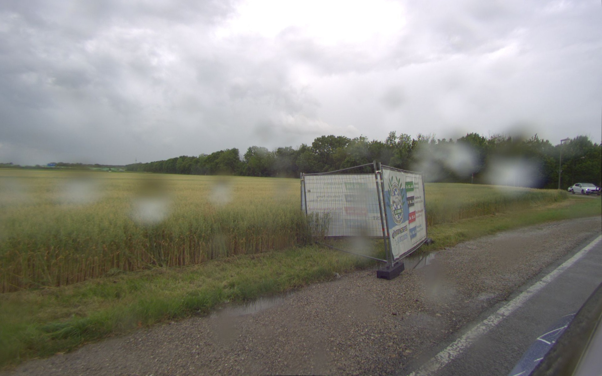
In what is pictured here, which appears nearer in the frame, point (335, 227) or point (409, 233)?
point (409, 233)

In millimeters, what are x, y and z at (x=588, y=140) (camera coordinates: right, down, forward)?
(57082, -8245, 61004)

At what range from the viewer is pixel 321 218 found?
8912 mm

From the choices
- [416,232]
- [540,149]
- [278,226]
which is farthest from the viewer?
[540,149]

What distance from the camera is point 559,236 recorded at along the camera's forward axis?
973 cm

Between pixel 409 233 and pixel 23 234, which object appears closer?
pixel 23 234

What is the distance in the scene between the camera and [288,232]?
26.4 feet

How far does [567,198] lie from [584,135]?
5027 centimetres

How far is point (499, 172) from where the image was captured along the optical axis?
218ft

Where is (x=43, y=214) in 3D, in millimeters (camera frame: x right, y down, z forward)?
(-5042, 580, 6190)

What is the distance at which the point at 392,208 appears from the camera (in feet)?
19.6

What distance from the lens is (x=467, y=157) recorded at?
69.1 metres

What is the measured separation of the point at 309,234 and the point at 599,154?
76.9m

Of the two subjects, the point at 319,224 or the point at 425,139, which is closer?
the point at 319,224

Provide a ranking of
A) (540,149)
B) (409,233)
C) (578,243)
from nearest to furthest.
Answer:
(409,233), (578,243), (540,149)

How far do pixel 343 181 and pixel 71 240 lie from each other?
638 cm

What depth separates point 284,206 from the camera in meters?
8.58

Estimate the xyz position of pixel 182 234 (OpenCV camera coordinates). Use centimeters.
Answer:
(-235, 99, 635)

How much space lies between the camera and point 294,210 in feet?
27.8

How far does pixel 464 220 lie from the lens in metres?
14.1

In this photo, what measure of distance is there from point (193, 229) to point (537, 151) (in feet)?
250

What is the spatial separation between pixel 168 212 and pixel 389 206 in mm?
4976

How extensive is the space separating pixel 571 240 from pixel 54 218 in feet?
41.2
